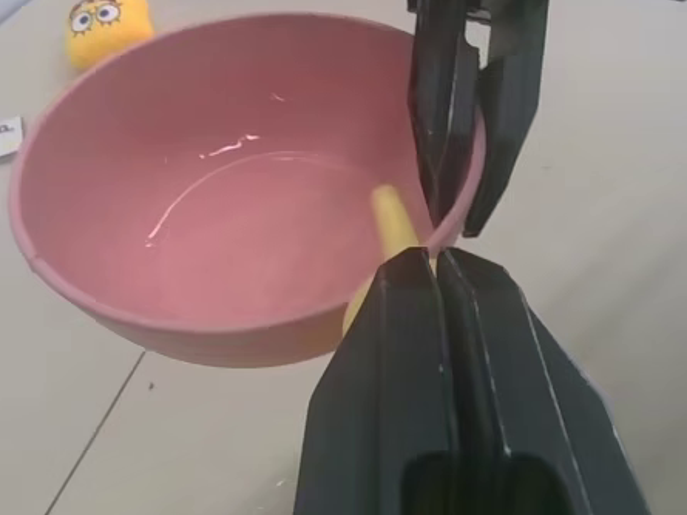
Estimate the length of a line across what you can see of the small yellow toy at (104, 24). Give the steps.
True size ≈ 7.9 cm
Endpoints: (65, 44), (147, 3)
Apparent size = sqrt((147 - 65)^2 + (44 - 3)^2) = 92 px
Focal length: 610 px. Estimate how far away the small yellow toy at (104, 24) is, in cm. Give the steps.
Depth = focal length * true size / apparent size = 610 * 7.9 / 92 = 52.4 cm
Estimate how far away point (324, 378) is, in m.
0.071
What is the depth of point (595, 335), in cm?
35.1
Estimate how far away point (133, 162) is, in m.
0.193
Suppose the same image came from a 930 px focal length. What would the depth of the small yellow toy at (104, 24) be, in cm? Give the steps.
Depth = focal length * true size / apparent size = 930 * 7.9 / 92 = 79.9 cm
